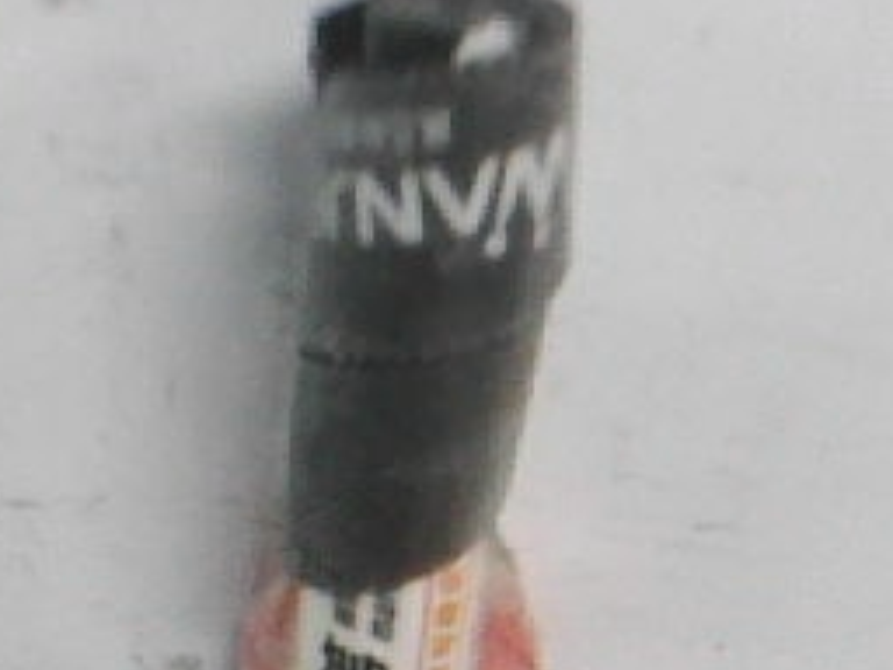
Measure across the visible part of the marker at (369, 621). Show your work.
Real size ≈ 2.9 cm
Edge pixels: (247, 613), (533, 634)
Apparent size = √((533 - 247)² + (634 - 613)²) = 287 px
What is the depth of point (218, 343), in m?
0.168
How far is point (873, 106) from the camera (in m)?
0.155
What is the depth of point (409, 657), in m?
0.155
